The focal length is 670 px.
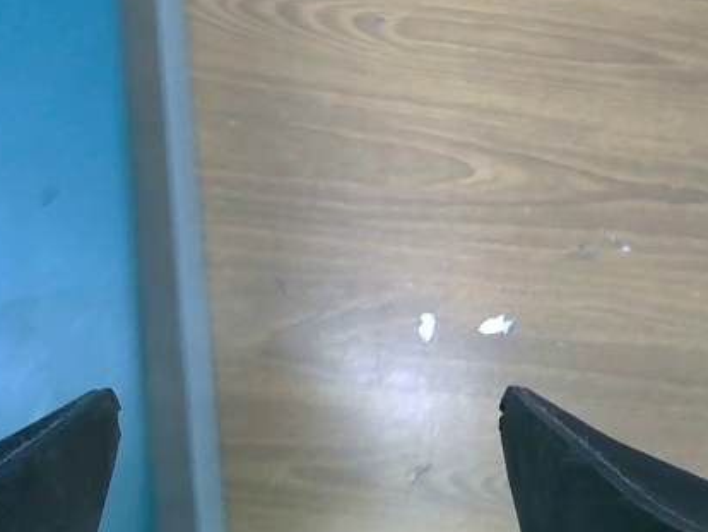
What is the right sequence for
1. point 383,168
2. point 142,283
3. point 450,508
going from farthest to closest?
point 383,168 → point 450,508 → point 142,283

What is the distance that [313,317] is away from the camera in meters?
0.342

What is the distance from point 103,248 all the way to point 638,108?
0.311 meters

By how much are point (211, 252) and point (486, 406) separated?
0.530 ft

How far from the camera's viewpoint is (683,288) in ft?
1.195

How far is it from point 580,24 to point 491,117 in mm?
77

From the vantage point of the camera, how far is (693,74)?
38.8cm

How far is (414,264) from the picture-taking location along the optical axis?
0.352 metres

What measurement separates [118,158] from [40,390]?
0.067 meters

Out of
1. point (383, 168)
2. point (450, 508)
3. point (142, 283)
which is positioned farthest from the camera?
point (383, 168)

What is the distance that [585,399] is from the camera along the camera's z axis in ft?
1.143

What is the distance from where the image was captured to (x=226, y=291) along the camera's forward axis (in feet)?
1.115

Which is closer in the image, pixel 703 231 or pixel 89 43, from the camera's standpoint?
pixel 89 43

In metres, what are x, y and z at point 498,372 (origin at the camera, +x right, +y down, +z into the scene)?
(0.074, 0.055, 0.346)

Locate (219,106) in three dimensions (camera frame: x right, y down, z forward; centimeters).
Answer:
(-7.1, -8.3, 35.6)

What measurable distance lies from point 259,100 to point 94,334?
21.1cm

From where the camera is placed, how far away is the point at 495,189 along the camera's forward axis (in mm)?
364

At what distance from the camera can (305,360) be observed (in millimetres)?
338

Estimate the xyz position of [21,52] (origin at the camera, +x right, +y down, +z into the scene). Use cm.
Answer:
(-9.4, -6.0, 19.1)

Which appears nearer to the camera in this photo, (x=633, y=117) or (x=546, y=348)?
(x=546, y=348)

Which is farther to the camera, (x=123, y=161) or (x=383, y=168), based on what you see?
(x=383, y=168)

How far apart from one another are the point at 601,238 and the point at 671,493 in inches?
11.73

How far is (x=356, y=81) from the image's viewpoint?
0.366m
